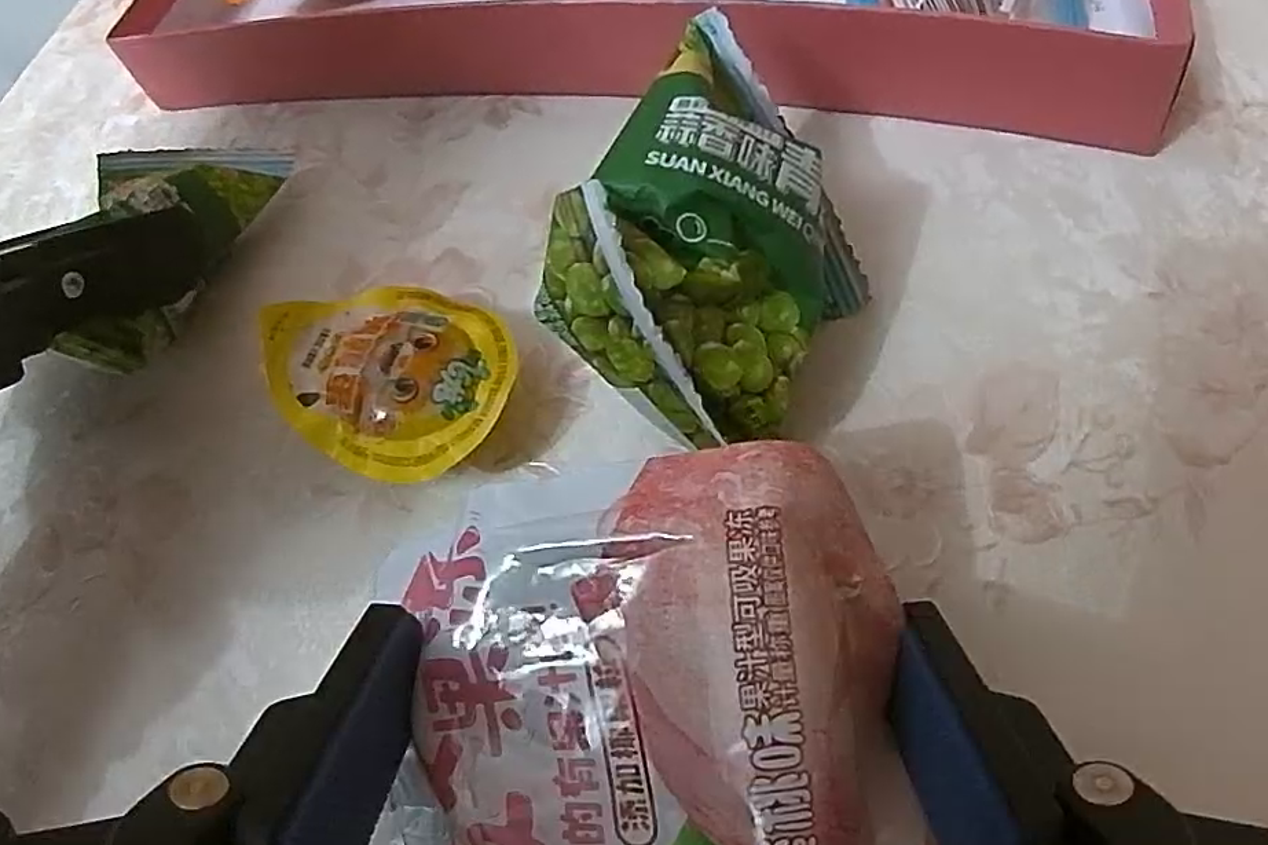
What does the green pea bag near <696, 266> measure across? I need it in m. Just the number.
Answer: 0.042
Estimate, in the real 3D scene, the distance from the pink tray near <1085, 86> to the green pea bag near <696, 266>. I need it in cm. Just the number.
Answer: 9.1
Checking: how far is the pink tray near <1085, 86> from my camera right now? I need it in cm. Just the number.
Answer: 14.2
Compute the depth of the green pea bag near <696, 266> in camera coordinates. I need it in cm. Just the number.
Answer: 12.0
